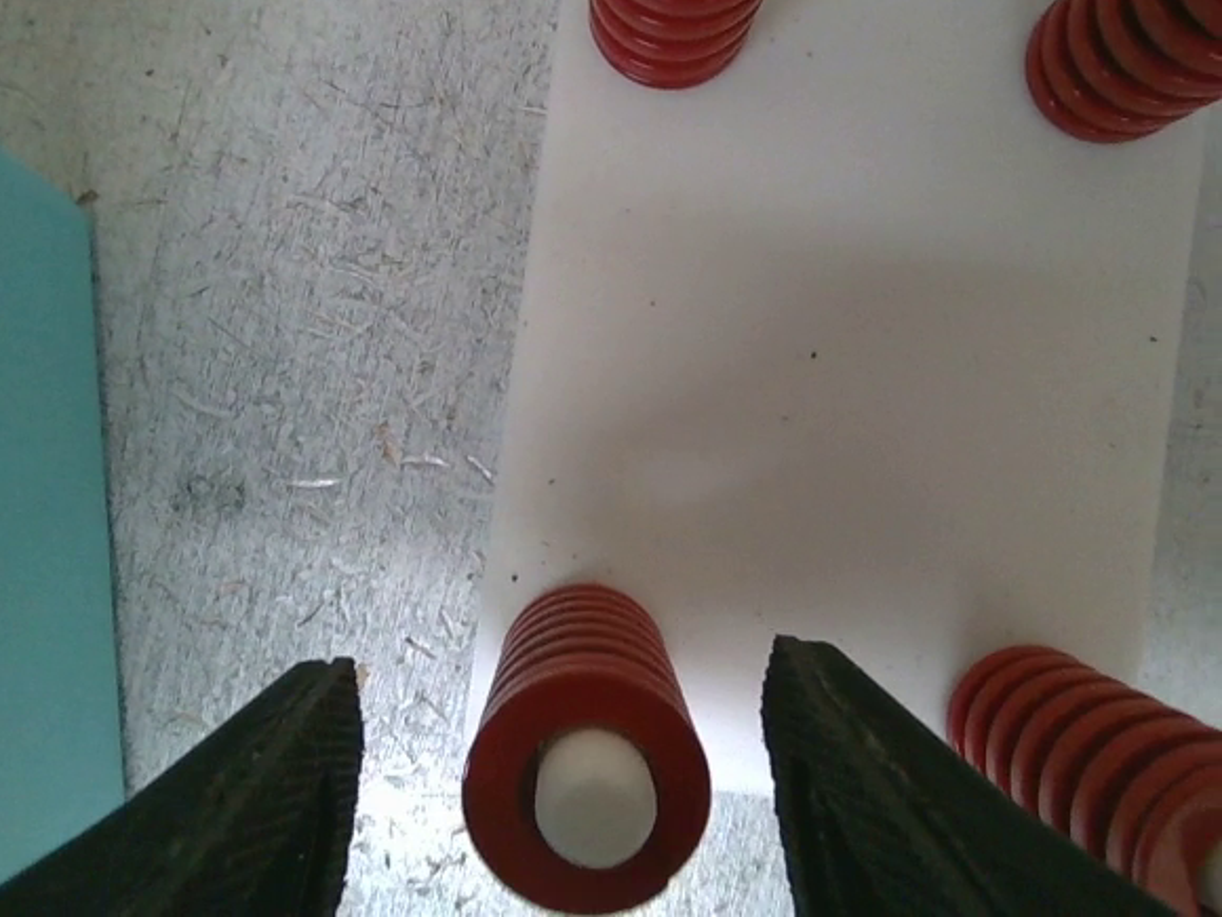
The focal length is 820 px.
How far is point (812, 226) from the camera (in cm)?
16.1
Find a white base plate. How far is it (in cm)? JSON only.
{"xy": [845, 353], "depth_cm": 16.0}
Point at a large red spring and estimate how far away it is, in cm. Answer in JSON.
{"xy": [586, 785], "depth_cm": 8.8}
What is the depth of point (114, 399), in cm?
16.2
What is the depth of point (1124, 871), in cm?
11.3
